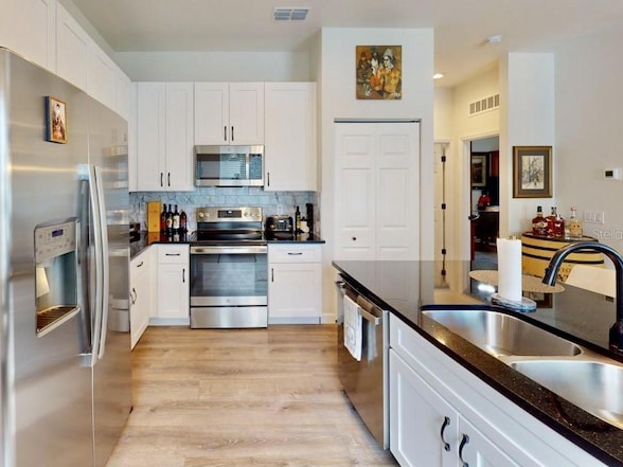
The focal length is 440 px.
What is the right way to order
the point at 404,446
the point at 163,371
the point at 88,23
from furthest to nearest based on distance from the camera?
the point at 88,23 → the point at 163,371 → the point at 404,446

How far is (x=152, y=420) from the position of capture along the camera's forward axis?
8.42 ft

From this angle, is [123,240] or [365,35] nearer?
[123,240]

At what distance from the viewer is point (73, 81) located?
299 cm

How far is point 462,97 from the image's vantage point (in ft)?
21.3

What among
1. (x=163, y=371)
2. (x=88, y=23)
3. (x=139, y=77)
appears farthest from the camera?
(x=139, y=77)

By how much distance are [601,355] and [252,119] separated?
399cm

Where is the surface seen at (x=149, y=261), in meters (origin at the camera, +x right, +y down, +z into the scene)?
(-1.55, 0.26, 4.25)

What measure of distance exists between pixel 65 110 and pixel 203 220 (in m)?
3.39

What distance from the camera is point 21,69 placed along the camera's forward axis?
138 cm

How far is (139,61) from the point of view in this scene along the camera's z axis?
16.4 feet

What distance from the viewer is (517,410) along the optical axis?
1052 millimetres

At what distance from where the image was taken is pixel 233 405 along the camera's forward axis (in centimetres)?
277

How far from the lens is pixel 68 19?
2877 mm

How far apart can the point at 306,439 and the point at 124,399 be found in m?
1.01

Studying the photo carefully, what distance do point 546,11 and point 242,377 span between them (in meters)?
4.15

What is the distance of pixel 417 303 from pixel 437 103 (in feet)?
18.3

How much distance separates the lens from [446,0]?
375 centimetres

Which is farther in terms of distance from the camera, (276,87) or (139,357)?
(276,87)

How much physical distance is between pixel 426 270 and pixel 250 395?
1.40 meters

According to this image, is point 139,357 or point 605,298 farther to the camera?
point 139,357

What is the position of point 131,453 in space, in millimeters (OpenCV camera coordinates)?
(-906, 1113, 2241)

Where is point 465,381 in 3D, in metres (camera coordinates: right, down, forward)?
(0.46, 0.44, 1.31)
